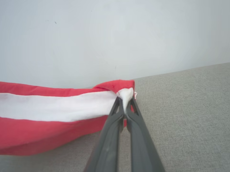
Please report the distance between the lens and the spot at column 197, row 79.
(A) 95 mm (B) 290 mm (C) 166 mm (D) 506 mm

(B)

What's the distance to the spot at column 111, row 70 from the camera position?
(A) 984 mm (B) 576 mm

(B)

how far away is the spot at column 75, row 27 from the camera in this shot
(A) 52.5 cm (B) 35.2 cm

(A)

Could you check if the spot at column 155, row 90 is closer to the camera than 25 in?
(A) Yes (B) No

(A)

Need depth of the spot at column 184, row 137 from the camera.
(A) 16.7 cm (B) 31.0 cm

(A)

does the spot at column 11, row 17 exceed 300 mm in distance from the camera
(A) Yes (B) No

(A)

